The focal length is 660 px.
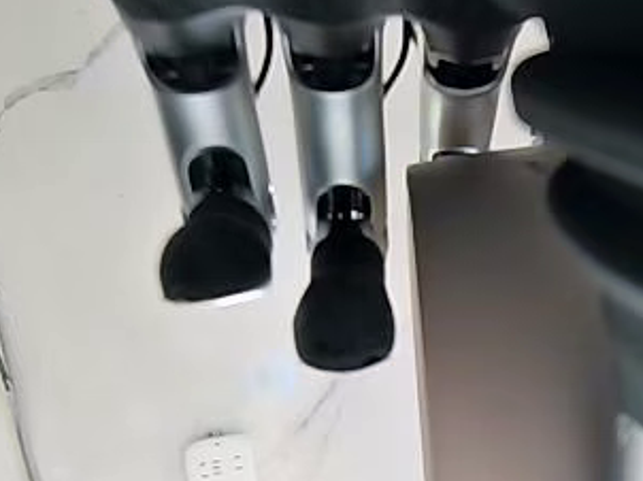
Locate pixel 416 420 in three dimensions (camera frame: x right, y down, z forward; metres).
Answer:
(0.112, 0.217, 0.771)

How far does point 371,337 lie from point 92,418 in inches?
26.07

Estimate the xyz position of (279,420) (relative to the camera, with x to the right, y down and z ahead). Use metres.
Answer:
(-0.048, 0.202, 0.740)

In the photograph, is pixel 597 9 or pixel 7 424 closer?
pixel 597 9

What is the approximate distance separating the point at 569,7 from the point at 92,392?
0.717 metres

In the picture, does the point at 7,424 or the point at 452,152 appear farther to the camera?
the point at 7,424

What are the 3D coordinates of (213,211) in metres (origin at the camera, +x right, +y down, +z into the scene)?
(-0.017, -0.004, 0.118)

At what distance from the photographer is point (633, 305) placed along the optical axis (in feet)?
0.207

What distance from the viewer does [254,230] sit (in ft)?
0.388

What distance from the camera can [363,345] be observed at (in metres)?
0.108

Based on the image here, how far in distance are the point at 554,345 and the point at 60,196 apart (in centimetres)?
71.9

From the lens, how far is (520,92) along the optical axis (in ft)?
0.233

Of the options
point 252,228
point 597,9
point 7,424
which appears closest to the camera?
point 597,9

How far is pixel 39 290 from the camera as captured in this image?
0.720 m

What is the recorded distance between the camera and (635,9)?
0.056 metres

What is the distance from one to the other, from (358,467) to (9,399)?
0.360 m

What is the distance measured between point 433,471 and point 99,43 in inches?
30.26

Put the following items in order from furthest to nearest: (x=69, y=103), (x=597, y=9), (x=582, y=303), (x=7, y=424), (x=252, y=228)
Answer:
(x=69, y=103) > (x=7, y=424) > (x=252, y=228) > (x=582, y=303) > (x=597, y=9)

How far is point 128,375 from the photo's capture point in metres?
0.719

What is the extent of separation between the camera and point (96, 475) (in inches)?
27.20

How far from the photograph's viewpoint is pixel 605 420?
0.084 metres

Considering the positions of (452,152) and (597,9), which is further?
(452,152)

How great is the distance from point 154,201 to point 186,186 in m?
0.658
